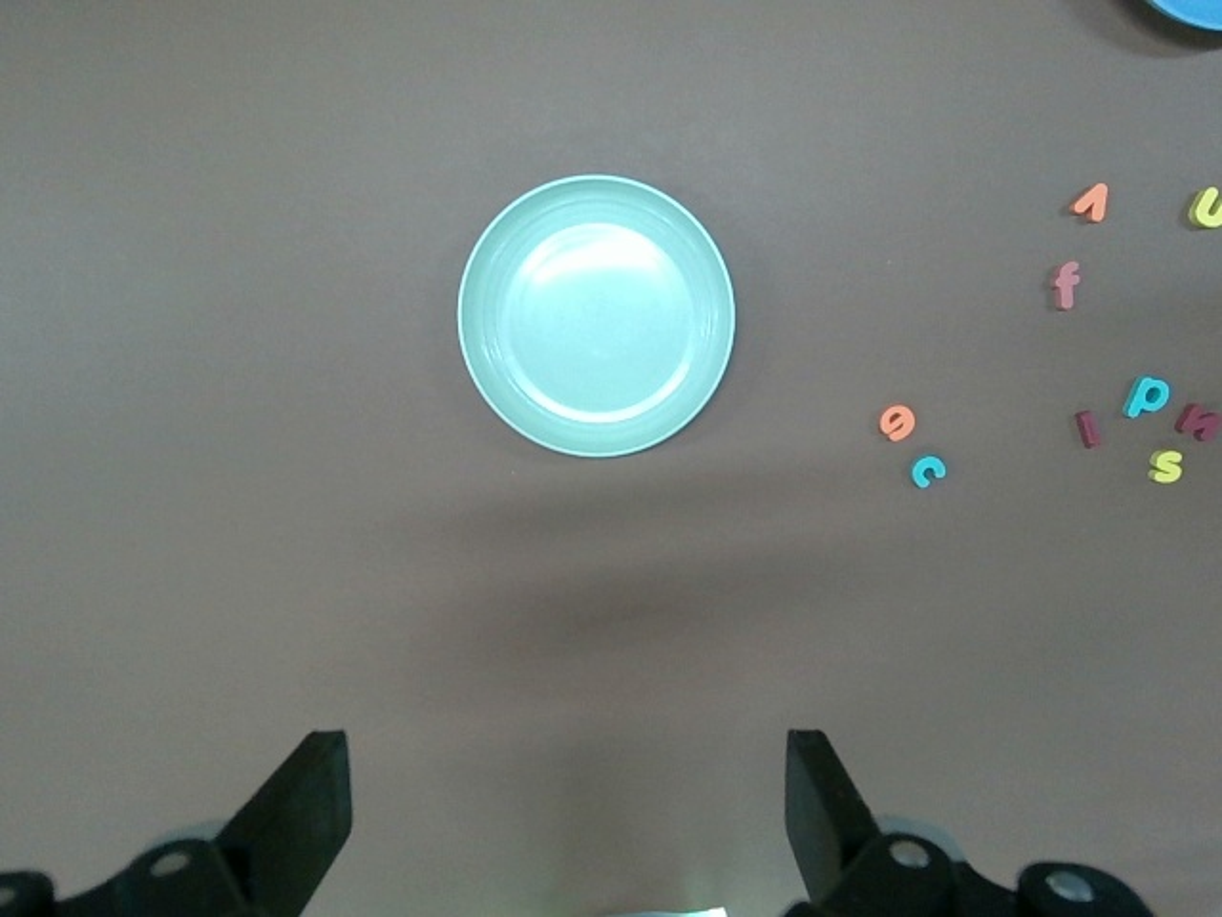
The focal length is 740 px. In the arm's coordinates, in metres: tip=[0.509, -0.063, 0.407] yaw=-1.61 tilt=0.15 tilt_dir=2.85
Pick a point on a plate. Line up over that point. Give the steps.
Plate: at (596, 295)
Spot straight below the gripper: (622, 427)
Error right in the image ≈ -0.018 m
Error up in the image ≈ 0.097 m
Image right, in the arm's axes = (cos(yaw), sin(yaw)) = (cos(-1.61), sin(-1.61)) = (-0.039, -0.999)
Image up, in the arm's axes = (-sin(yaw), cos(yaw)) = (0.999, -0.039)
Move = error right · image right + error up · image up = -0.018 · (-0.039, -0.999) + 0.097 · (0.999, -0.039) = (0.098, 0.014) m
Target = tip + move = (0.509, -0.063) + (0.098, 0.014) = (0.607, -0.049) m
Length of the move = √(0.098² + 0.014²) = 0.099 m
Already lined up (within 0.02 m)? 0.099 ≥ 0.02, so no
